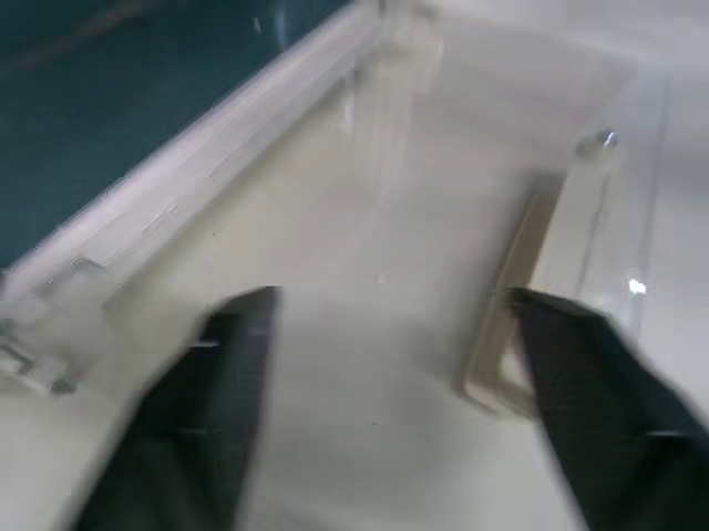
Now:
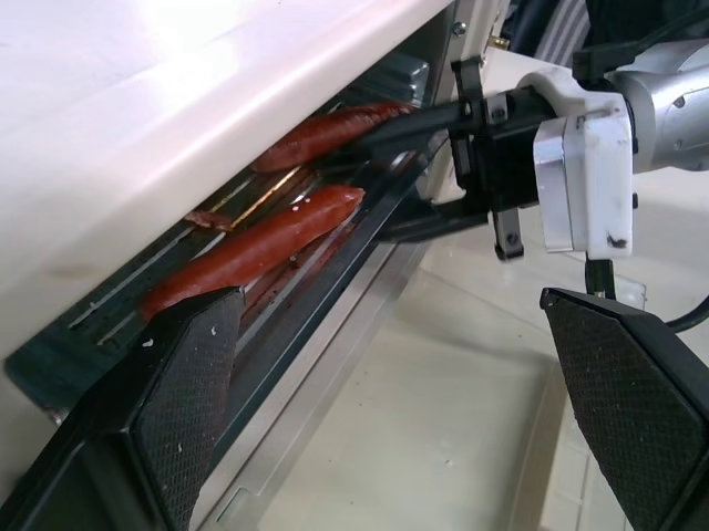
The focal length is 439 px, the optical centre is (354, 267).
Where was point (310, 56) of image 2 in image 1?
out of view
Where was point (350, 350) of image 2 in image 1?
[278, 167]
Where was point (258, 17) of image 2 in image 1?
out of view
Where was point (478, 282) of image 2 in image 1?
[454, 115]
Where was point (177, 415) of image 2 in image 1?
on the gripper
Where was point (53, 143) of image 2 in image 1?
out of view
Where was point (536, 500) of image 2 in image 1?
[500, 338]
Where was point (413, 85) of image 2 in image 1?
out of view
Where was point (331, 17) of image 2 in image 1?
out of view
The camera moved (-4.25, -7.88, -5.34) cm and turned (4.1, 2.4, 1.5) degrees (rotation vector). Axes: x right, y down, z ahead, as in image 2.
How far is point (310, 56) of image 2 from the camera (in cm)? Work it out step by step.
In image 1: out of view, so can't triangulate
Depth by eye ≈ 10.2 cm
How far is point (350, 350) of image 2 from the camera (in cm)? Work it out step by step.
In image 1: (278, 167)
Lens distortion: small
With the camera's turn undone = (278, 167) rotated by (-4.1, -2.4, -1.5) degrees = (258, 201)
Shift in y = 201 - 350 = -149 px
Pixels from centre = 201 - 267 = -66 px
Depth = (focal length · move down - pixels from centre · move ahead) / shift = (439 · (-7.88) - (-66) · (-5.34)) / (-149) = (-3459.32 - 352.44) / (-149) = -3811.76 / (-149) = 25.6 cm
